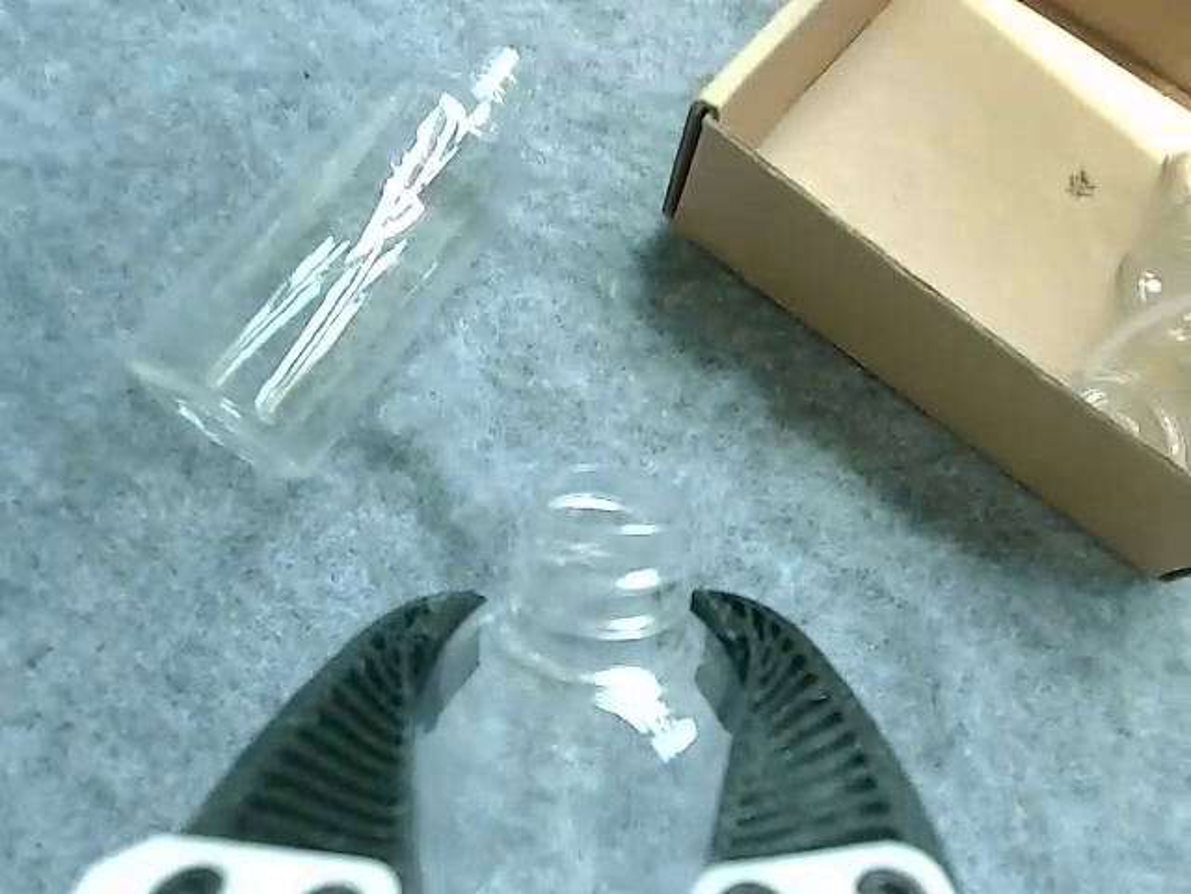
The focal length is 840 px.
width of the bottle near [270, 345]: 5.0 centimetres.
